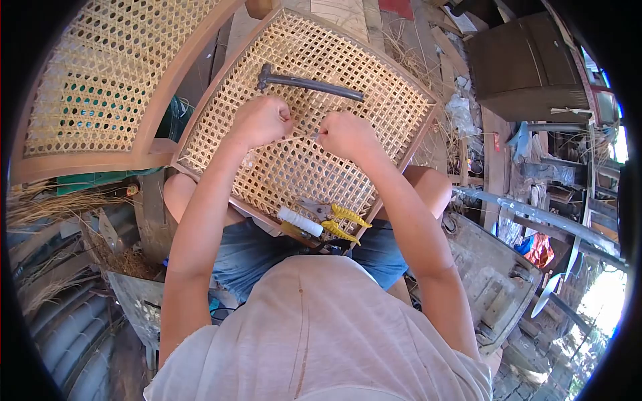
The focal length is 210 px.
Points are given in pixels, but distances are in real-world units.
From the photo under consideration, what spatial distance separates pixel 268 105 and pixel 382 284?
474mm

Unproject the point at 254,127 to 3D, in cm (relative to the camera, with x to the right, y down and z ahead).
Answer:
(-10.1, -13.0, 28.3)

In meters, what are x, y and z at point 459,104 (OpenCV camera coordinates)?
(0.899, -0.708, 0.970)

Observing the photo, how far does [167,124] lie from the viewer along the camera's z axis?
1.505 ft

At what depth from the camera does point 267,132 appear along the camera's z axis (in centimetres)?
30.4

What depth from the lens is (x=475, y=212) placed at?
1.205m

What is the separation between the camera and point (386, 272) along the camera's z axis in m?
0.486

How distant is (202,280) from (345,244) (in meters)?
0.324

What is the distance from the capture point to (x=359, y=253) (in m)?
0.488

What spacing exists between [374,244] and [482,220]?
1.159 m

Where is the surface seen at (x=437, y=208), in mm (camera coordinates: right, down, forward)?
(275, -11, 430)

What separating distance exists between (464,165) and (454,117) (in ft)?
1.066

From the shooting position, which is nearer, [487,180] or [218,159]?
[218,159]

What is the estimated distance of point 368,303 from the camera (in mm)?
275

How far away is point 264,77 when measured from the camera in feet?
1.096

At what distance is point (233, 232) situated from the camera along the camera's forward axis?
43.3cm

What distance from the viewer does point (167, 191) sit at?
1.190ft

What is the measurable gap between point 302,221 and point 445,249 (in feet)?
0.932

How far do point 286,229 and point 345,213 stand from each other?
0.132m
